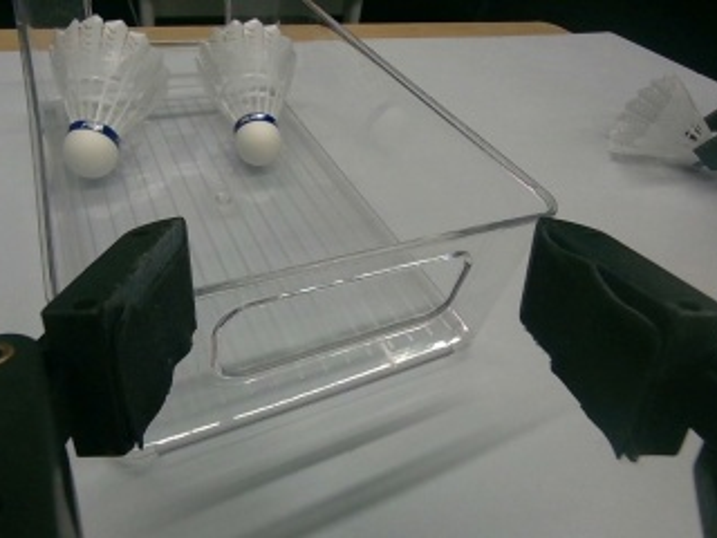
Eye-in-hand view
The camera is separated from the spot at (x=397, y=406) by 19.1 centimetres.
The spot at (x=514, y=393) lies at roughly 20.7 centimetres from the camera.
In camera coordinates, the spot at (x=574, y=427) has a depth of 20.0 centimetres.
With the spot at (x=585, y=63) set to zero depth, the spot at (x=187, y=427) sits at -40.0 centimetres.
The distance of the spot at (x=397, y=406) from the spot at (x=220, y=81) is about 21.0 centimetres.
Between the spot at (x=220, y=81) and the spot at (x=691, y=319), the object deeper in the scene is the spot at (x=220, y=81).
